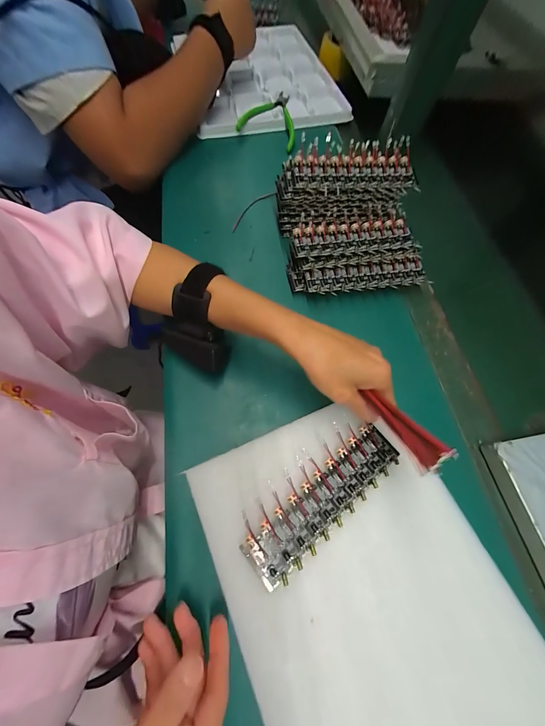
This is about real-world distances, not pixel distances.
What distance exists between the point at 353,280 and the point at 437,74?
0.778 feet

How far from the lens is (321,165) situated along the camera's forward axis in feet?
1.140

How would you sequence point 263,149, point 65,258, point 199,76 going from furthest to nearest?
point 263,149, point 199,76, point 65,258

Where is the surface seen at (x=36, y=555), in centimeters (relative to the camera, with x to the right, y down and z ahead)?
(-13.3, 10.8, 15.3)

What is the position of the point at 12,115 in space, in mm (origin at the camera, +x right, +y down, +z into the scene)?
(-372, -354, 390)

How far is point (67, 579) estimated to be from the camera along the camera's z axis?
0.168 metres

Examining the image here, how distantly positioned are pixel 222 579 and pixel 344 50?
93.7cm

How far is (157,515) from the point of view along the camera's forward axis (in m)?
0.315

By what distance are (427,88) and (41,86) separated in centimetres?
45.6

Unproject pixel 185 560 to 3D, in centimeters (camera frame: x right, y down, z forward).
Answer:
(-7.2, 16.4, 22.6)

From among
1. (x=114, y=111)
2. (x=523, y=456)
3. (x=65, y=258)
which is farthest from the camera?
(x=114, y=111)

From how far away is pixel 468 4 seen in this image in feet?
0.844

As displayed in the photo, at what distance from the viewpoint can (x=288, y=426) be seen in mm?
274

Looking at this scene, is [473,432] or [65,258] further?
[473,432]

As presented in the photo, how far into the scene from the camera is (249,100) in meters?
0.508

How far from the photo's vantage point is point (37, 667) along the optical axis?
14.5 cm

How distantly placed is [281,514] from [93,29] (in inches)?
23.18

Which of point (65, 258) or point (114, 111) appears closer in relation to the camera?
point (65, 258)

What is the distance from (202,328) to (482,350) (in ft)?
2.154

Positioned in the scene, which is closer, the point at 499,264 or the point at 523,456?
the point at 523,456

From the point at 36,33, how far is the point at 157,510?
21.51 inches

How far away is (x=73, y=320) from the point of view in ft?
0.670

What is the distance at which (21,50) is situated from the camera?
0.310m
